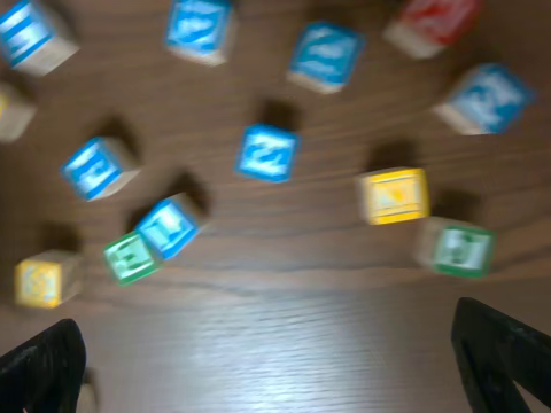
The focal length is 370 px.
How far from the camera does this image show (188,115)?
258mm

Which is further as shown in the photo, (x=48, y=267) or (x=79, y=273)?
(x=79, y=273)

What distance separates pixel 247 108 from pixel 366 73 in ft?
0.270

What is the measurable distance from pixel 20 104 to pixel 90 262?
123mm

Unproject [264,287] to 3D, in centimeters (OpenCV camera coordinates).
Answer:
(-0.8, 5.9, 27.3)

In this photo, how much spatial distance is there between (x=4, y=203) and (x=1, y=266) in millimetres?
51

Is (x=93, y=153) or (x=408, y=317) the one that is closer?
(x=93, y=153)

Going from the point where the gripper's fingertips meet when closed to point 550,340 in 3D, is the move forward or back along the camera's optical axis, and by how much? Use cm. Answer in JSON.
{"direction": "back", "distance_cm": 2.2}

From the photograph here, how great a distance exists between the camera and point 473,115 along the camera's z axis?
219 mm

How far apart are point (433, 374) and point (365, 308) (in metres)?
0.070

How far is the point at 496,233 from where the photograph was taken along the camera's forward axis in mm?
258

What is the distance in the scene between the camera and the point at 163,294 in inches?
10.96

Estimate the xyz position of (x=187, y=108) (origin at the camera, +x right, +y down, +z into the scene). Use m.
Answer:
(-0.062, -0.069, 0.258)

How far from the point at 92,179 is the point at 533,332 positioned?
240 millimetres

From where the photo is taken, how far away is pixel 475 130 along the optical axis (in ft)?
0.757

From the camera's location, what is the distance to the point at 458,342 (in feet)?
0.313

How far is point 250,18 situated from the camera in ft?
0.810

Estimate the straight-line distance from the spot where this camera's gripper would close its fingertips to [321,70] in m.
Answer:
0.173

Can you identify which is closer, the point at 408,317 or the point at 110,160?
the point at 110,160

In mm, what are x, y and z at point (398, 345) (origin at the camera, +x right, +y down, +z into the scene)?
(89, 101, 273)

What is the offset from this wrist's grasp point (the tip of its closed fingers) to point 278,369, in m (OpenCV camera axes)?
(0.007, 0.089, 0.187)

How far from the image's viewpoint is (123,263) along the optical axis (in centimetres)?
24.5

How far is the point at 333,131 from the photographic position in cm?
25.4

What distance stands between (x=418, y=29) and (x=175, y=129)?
0.544ft

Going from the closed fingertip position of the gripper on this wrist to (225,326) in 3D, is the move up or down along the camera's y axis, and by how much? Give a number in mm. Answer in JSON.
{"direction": "down", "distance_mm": 56}
